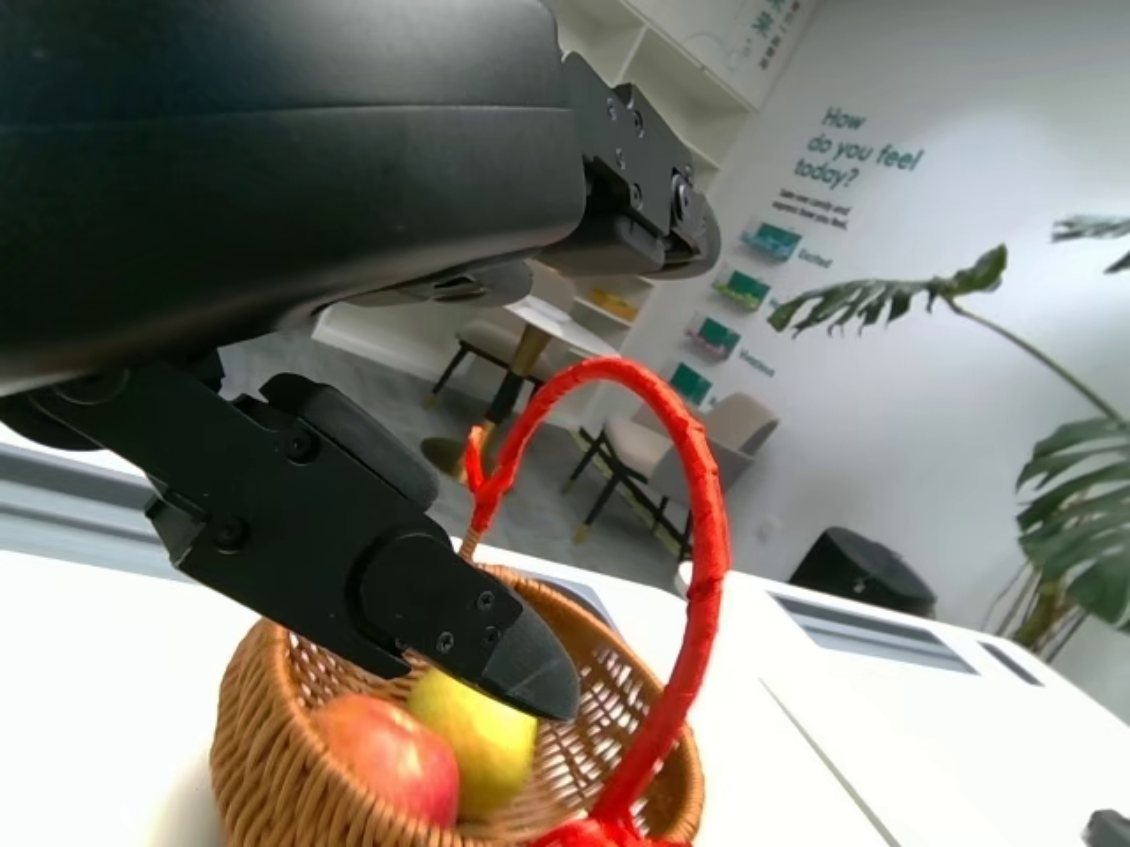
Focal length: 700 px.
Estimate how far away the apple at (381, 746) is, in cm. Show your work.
True size ~ 5.6 cm
Edge pixels: (325, 706), (458, 801)
Size in the image = sqrt((458 - 325)**2 + (801 - 706)**2) = 163 px
Distance from the camera = focal length * true size / size in the image = 700 * 5.6 / 163 = 24.0 cm
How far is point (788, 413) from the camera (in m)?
3.140
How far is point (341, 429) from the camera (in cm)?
9.8
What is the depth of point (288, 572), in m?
0.087
